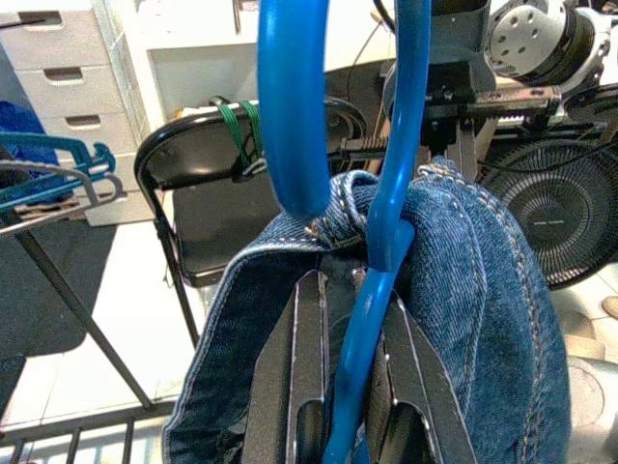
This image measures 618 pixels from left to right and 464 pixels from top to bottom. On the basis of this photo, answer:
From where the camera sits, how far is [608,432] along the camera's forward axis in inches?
10.57

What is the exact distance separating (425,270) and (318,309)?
0.108 ft

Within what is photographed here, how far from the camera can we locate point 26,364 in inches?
38.46

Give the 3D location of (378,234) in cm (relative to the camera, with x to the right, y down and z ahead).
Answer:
(1.5, 0.1, 8.1)

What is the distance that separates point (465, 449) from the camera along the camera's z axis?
0.062m

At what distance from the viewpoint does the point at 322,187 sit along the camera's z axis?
0.067 meters

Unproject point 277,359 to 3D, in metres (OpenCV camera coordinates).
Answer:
(-0.006, 0.024, 0.073)

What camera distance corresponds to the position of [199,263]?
82.6cm

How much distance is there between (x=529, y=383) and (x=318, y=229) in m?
0.083

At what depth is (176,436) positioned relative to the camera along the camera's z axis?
0.140m

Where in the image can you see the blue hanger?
[291, 107]

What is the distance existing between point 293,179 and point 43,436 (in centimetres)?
108.6

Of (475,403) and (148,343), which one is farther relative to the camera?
(148,343)

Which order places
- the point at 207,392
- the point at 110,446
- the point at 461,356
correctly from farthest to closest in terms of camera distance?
the point at 110,446
the point at 207,392
the point at 461,356

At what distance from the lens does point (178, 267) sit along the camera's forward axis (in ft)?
2.709

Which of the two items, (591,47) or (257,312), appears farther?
(591,47)

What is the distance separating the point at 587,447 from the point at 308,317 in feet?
1.010

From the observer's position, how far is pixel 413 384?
7.0 centimetres
